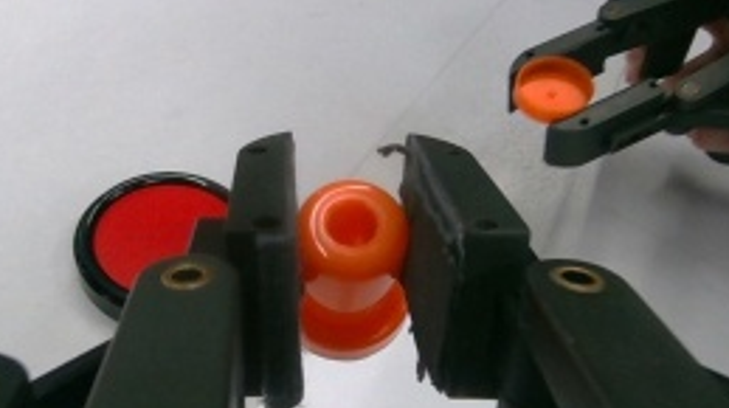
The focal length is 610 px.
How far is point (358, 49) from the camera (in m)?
0.353
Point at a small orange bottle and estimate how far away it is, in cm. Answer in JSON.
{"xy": [353, 271], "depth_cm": 10.2}
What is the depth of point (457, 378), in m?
0.088
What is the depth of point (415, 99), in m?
0.329
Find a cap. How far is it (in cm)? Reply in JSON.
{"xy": [553, 91], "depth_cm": 21.8}
